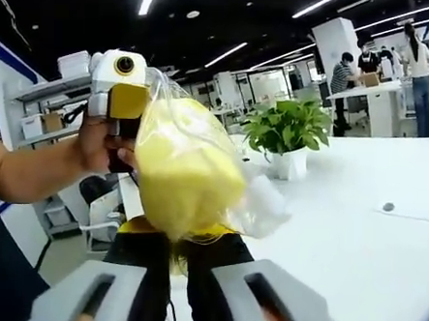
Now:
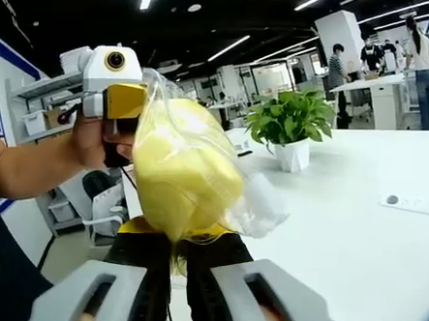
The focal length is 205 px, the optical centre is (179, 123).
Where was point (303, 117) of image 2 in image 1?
[301, 126]
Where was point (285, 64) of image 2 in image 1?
[281, 70]
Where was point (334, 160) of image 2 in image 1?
[331, 167]
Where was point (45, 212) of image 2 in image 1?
[41, 216]
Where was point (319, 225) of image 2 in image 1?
[316, 232]
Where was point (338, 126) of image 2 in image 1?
[334, 133]
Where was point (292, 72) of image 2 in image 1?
[289, 79]
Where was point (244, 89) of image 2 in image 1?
[241, 96]
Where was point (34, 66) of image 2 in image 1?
[32, 69]
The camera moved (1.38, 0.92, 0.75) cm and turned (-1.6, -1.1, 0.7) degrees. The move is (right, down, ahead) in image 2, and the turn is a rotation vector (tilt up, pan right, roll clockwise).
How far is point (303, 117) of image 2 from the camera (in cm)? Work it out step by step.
In image 1: (301, 126)
Lens distortion: too large to triangulate
Depth by eye: about 62.5 cm
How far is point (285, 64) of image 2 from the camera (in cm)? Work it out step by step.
In image 1: (281, 70)
Lens distortion: too large to triangulate
Depth by eye: about 520.6 cm
